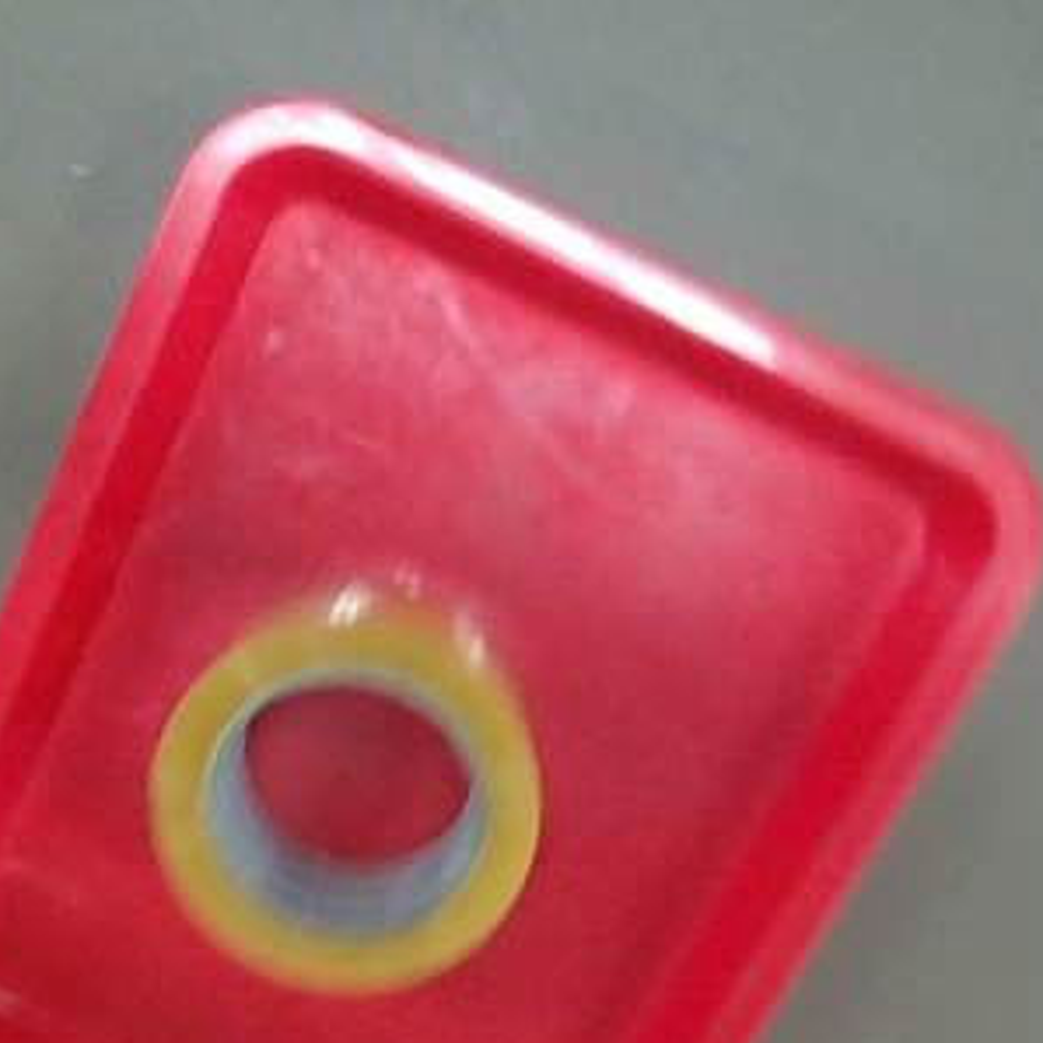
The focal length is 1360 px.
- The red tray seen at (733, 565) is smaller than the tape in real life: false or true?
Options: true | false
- false
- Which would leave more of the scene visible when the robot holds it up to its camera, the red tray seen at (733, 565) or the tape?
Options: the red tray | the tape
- the tape
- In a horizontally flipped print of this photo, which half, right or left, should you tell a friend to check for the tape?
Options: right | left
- right
